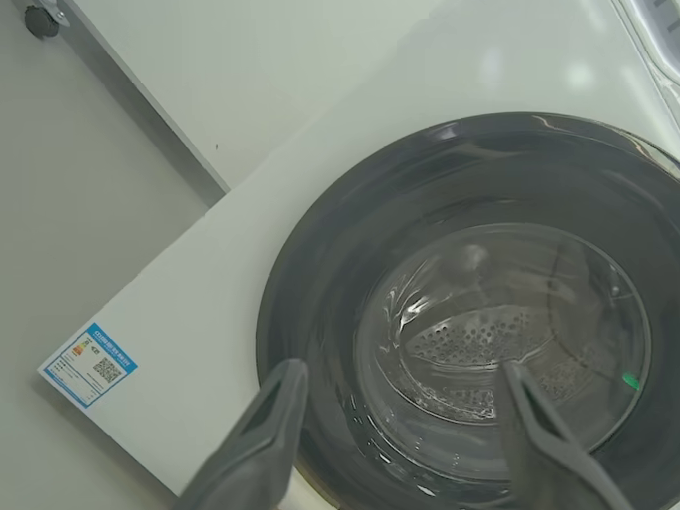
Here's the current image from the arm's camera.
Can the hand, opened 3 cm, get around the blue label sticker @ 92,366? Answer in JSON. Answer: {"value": false}
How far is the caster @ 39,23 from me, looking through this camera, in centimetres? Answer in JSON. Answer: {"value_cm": 98.2}
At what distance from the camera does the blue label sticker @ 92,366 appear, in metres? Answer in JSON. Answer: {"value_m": 0.530}
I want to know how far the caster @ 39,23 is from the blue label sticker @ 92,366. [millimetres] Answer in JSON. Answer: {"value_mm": 893}
